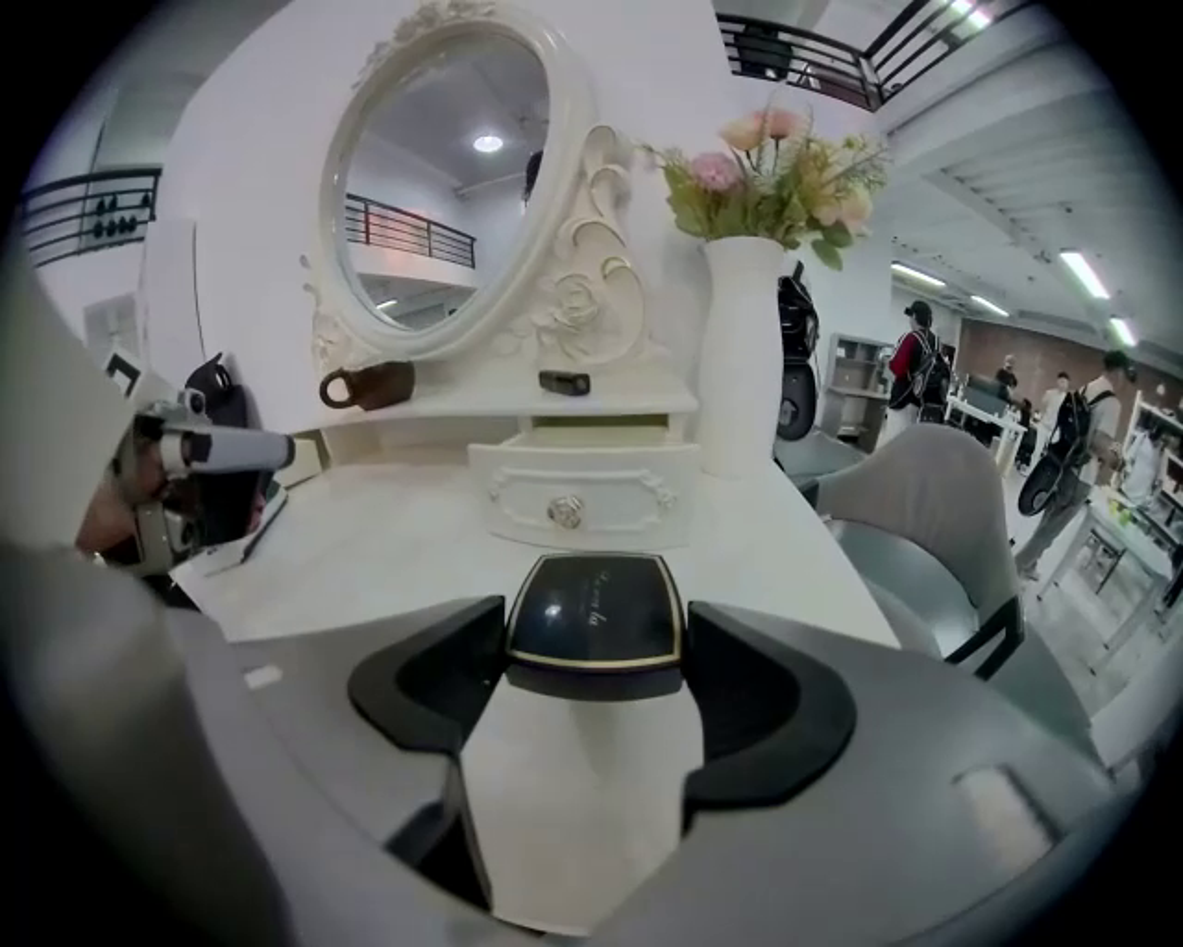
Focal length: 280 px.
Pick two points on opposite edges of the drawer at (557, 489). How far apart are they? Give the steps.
Real size ≈ 16.1 cm
Edge pixels: (477, 489), (694, 489)
Apparent size = 694 − 477 = 217 px
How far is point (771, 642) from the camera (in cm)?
6.3
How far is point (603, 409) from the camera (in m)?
0.239
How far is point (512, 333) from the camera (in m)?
0.353
